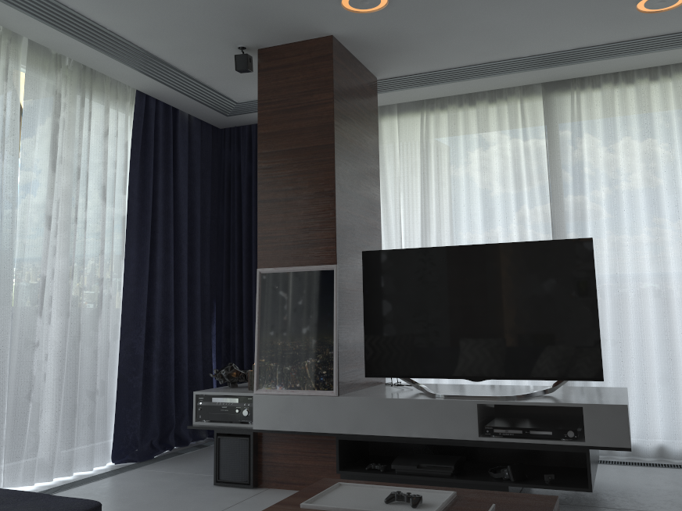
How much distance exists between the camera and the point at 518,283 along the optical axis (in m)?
3.60

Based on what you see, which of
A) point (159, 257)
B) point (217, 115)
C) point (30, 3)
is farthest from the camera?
point (217, 115)

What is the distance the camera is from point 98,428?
176 inches

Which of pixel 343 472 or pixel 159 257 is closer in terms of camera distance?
pixel 343 472

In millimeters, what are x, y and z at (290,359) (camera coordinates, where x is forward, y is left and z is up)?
(3850, 279, -573)

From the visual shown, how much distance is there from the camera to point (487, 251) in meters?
3.67

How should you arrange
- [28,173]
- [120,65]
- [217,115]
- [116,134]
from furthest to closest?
[217,115], [116,134], [120,65], [28,173]

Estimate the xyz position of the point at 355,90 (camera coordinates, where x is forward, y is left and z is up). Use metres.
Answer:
(4.27, -0.09, 1.04)

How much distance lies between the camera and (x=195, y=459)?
4.71 m

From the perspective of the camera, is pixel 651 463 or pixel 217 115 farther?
pixel 217 115

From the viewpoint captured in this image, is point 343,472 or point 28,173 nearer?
point 343,472

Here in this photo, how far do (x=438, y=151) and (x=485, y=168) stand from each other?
0.39 metres

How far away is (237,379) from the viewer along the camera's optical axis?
14.1 ft

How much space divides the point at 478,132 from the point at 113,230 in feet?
8.86

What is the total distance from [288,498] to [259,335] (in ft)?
5.75

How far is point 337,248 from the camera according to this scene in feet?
12.6

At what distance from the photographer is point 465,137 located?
5143 millimetres

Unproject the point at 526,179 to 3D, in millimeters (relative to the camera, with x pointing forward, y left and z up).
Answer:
(4966, -1335, 550)

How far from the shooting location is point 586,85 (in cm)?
485

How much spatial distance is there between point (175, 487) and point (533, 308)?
2.19 meters

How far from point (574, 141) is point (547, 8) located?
1.32 metres

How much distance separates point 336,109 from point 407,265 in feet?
3.24

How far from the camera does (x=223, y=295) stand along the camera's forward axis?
5.68 m
